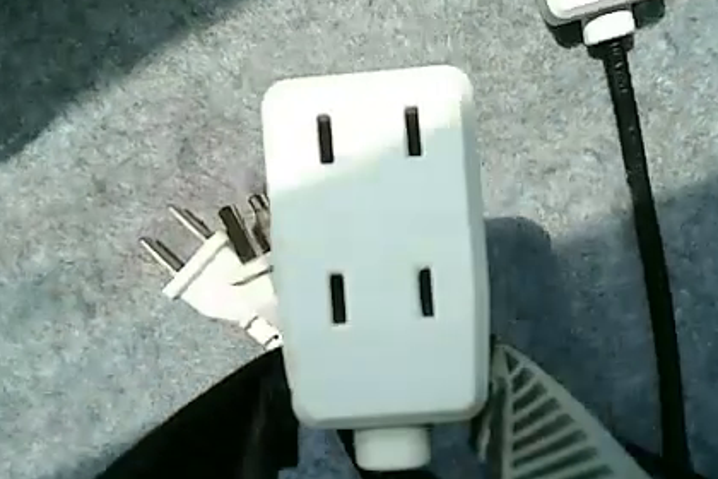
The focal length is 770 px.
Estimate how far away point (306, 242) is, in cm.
11.4
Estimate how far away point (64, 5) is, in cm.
21.4
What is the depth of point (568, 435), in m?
0.108
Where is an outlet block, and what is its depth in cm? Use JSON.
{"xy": [373, 248], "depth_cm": 11.4}
